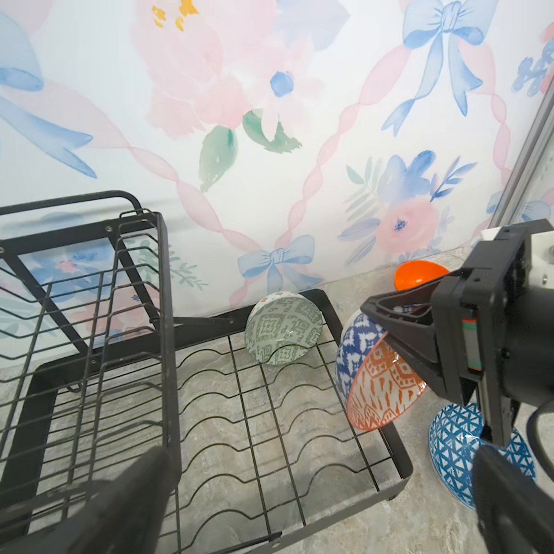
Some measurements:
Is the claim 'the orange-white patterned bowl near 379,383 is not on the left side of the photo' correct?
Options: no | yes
yes
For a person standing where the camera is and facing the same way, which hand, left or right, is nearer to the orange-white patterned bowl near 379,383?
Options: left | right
right
